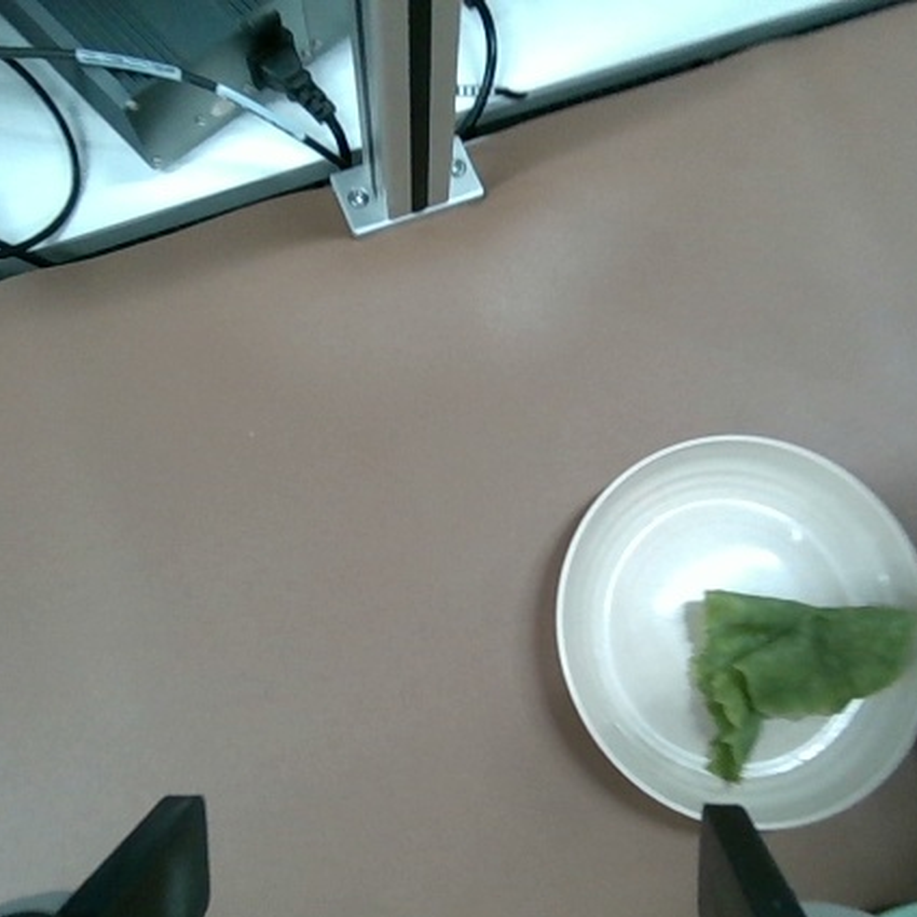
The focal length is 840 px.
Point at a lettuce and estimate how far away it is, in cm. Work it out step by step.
Position in the image: (792, 661)
Edge pixels: (693, 687), (887, 687)
Span in pixels = 887 − 693 = 194 px
Actual span ≈ 10.0 cm
Depth = focal length × actual span / span in pixels = 840 × 10.0 / 194 = 43.3 cm
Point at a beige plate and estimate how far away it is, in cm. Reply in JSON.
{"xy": [644, 624], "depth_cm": 43.6}
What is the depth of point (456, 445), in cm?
45.3
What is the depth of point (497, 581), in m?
0.438
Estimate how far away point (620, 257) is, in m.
0.489
